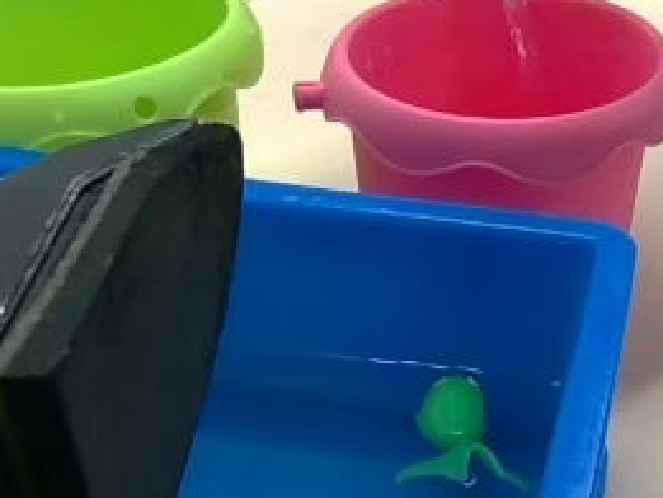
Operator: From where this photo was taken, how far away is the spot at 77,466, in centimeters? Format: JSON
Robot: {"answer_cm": 6.5}
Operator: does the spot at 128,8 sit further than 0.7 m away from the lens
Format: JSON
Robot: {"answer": false}
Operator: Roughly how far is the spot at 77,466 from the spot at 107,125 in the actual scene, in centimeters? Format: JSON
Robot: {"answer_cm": 26.5}
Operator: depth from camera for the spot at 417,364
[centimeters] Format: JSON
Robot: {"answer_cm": 28.6}
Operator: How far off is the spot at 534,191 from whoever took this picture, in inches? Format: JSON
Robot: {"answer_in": 11.4}
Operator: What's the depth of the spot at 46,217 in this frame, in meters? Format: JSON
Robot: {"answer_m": 0.073}
